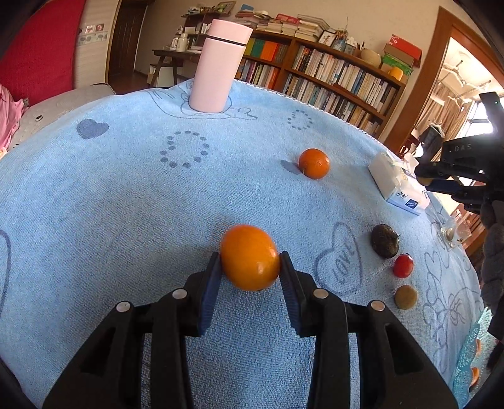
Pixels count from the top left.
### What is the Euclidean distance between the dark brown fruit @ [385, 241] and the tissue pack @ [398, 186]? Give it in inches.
Somewhere around 5.1 in.

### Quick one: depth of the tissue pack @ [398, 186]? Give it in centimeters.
23.6 cm from the camera.

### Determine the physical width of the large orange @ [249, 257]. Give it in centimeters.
It's about 3.3 cm across.

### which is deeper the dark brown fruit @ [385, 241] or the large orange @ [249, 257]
The dark brown fruit is the more distant one.

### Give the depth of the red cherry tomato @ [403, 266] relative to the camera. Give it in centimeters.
The camera is 15.5 cm from the red cherry tomato @ [403, 266].

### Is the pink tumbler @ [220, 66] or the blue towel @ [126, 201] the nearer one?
It looks like the blue towel is nearer.

